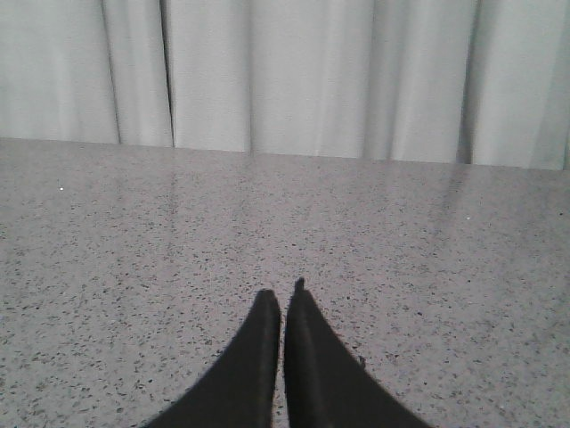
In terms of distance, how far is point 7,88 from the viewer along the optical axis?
1.915 ft

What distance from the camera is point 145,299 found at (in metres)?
0.28

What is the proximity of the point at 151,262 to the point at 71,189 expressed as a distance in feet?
0.59

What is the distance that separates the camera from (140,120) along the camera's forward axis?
595mm

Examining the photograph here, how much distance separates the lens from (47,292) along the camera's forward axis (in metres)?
0.28

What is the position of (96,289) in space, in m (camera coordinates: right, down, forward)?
(-0.123, 0.060, 0.287)

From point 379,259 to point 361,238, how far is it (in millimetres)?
37

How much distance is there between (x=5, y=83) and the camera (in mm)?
581

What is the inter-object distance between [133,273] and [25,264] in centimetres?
7.7

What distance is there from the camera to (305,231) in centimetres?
38.6

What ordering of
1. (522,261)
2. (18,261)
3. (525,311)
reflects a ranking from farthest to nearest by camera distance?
(522,261) > (18,261) > (525,311)

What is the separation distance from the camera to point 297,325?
0.09 meters

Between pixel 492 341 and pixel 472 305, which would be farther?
pixel 472 305

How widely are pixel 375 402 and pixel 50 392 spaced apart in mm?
197

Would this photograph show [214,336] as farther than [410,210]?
No

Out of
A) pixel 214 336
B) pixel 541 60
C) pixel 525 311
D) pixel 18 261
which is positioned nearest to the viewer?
pixel 214 336

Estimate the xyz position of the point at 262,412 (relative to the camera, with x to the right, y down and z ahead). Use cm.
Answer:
(-0.3, 3.1, 6.4)

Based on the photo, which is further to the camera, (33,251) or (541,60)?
(541,60)

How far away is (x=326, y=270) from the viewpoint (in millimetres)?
325

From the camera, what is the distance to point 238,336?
8.8 cm

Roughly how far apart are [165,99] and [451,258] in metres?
0.41

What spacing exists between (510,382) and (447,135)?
437mm

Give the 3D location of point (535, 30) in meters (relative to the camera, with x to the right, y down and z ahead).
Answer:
(0.312, -0.207, 0.554)
